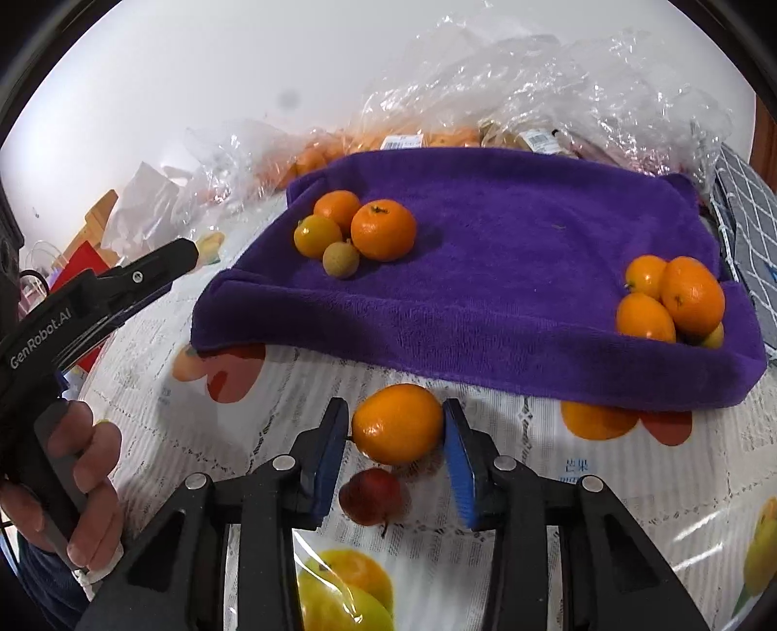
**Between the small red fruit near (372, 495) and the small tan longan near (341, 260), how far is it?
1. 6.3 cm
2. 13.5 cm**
2

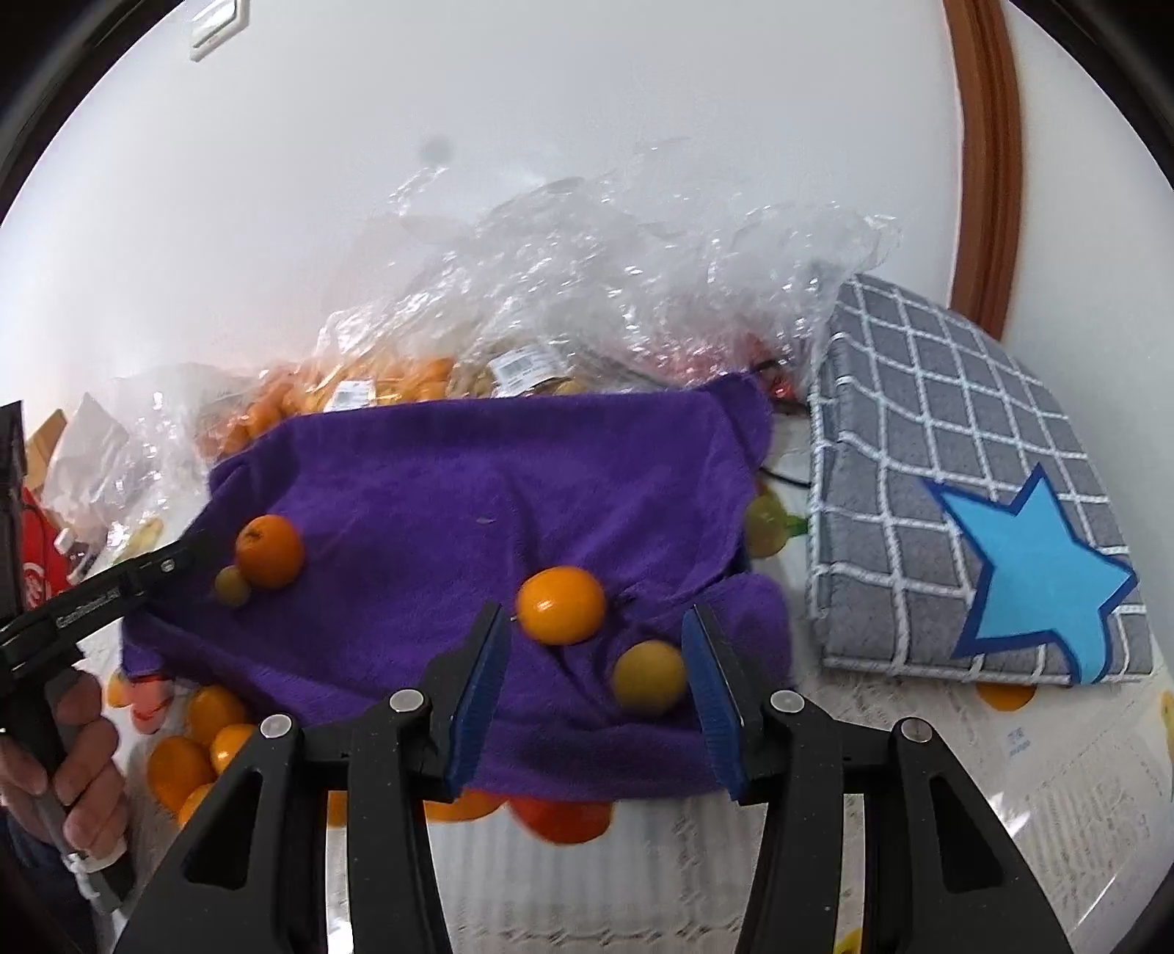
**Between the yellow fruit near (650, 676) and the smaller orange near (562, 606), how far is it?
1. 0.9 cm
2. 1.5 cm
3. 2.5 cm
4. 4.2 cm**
4

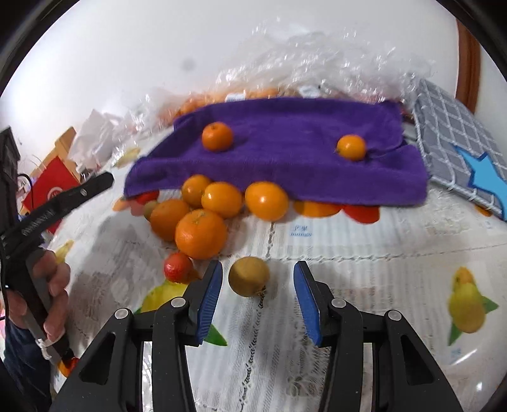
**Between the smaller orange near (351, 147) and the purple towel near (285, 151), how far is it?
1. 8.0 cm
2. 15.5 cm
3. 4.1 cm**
1

